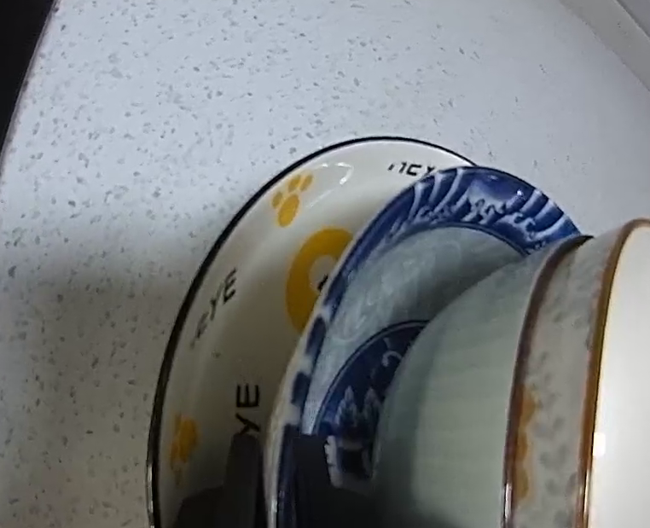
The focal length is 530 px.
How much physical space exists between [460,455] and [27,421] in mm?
108

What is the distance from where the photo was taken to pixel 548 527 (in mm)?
70

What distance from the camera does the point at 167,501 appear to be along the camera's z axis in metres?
0.096

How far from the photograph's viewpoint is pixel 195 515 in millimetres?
83

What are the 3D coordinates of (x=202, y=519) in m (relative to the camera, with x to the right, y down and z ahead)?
(-0.021, 0.045, 0.082)

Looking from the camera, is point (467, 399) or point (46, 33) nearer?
point (467, 399)

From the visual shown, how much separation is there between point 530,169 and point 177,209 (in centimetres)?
21.6

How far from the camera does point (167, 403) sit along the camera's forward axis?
0.100 m

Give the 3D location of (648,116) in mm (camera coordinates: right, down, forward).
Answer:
(383, -179, 513)

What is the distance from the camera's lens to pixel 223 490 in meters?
0.088

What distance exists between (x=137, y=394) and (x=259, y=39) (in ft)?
0.484

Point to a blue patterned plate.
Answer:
[458, 215]

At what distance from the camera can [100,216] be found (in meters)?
0.145

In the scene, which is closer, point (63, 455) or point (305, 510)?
point (305, 510)

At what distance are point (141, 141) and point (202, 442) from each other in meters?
0.102

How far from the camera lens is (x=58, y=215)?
138 millimetres

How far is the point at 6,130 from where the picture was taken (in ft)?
0.436

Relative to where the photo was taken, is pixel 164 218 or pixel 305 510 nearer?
pixel 305 510

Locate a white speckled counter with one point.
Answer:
[117,36]
